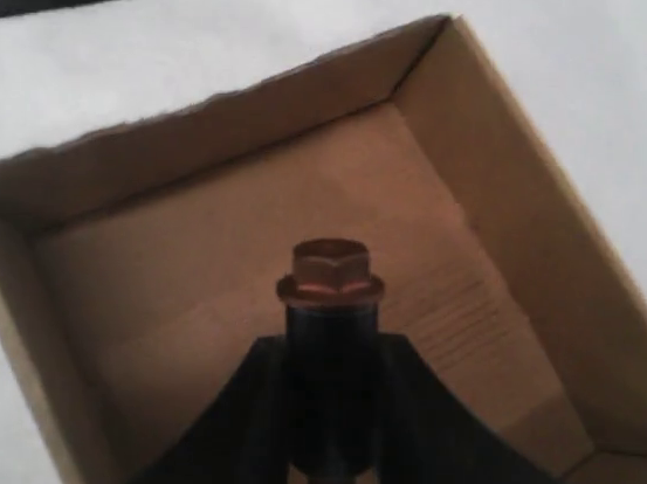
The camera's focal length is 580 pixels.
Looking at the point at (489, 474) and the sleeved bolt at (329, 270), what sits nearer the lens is the point at (489, 474).
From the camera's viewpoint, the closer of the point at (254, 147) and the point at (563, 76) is the point at (254, 147).
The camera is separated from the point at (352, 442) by 10.5 centimeters.
